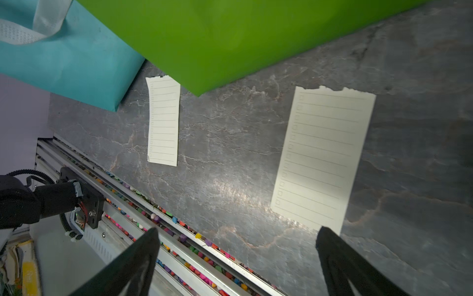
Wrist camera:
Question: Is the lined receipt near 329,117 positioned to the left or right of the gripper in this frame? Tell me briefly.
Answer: For the lined receipt near 329,117, it's right.

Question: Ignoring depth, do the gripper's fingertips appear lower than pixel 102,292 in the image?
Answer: No.

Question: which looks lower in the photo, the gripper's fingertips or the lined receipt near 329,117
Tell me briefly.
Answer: The gripper's fingertips are lower in the photo.

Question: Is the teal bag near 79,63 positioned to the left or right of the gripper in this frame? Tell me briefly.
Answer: For the teal bag, it's left.

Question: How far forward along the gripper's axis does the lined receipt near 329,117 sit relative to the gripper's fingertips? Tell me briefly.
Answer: About 9.7 cm along the axis.

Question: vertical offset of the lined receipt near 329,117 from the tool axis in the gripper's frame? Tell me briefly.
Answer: It's 3.6 cm up in the gripper's frame.

